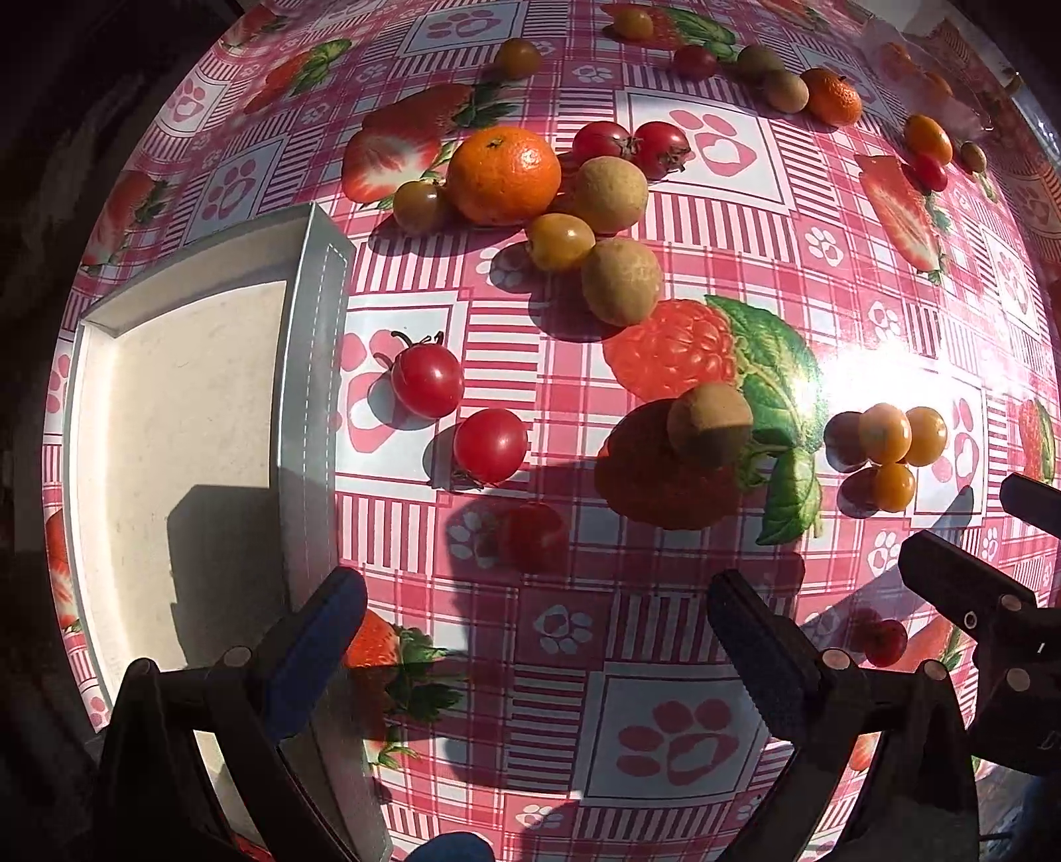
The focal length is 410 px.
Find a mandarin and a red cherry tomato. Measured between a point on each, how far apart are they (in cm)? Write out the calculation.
Mandarin: at (502, 178), depth ~ 10.7 cm
Red cherry tomato: at (491, 444), depth ~ 11.5 cm
Gap across the image ~ 8.3 cm
Depth gap = 11.5 - 10.7 = 0.8 cm
Distance = sqrt(gap across the image**2 + depth gap**2) = sqrt(8.3**2 + 0.8**2) = 8.3 cm
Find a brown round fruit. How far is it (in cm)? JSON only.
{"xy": [621, 270], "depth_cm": 10.7}
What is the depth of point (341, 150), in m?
0.148
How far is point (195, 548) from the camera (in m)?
0.140
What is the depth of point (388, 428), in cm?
13.7
